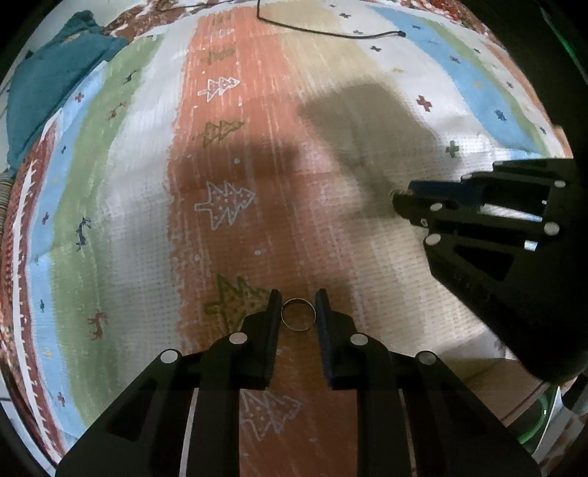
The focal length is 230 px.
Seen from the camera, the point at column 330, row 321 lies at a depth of 9.2 cm.
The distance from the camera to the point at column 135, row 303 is 12.3 cm.
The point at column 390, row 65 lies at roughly 17.8 cm from the camera.
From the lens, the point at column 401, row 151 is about 15.1 cm away.
